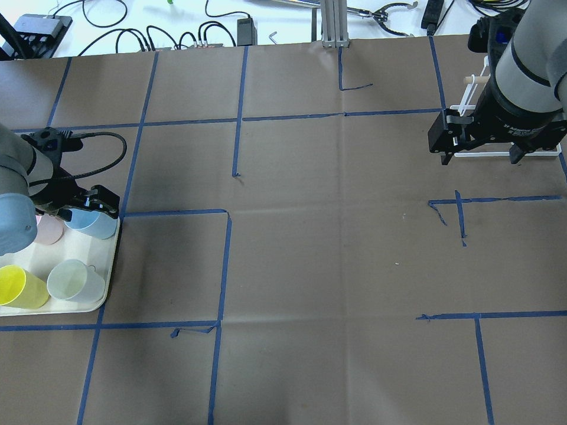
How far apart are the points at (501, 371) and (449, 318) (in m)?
0.12
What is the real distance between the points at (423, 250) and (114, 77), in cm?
90.2
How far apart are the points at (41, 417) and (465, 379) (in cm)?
76.4
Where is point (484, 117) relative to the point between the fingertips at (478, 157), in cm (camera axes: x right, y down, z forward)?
-3.8, -2.4, -12.7
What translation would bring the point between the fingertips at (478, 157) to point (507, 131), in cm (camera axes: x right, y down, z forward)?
-1.7, -0.8, -13.5
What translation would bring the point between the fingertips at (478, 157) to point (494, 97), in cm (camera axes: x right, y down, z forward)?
-3.9, -3.7, -15.4
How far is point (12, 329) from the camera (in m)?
0.81
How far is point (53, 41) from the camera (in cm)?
122.8
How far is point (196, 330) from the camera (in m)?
0.79
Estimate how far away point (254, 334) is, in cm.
78.3
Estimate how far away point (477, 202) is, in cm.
87.0
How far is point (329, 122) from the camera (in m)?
0.98
